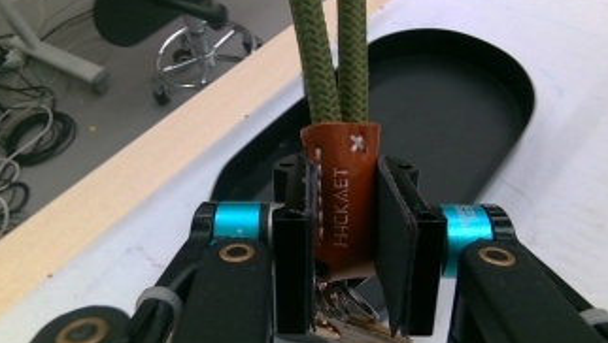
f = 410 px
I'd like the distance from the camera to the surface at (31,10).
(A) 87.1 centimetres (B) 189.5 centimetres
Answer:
(B) 189.5 centimetres
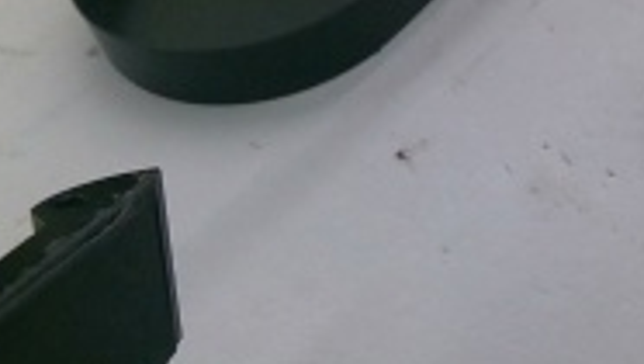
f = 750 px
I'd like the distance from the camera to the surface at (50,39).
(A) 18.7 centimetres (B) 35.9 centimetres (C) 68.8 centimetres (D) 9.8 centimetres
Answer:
(B) 35.9 centimetres
